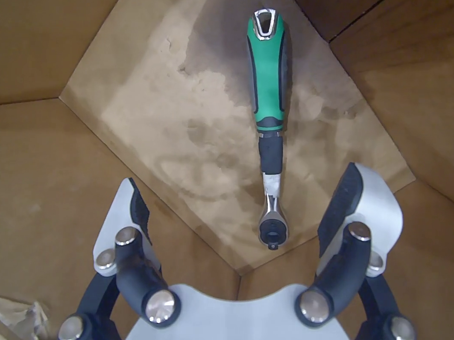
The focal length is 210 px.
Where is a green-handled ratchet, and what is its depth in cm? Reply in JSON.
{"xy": [266, 38], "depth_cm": 13.7}
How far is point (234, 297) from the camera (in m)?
0.22
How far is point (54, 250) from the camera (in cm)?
13.2
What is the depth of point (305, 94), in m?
0.17
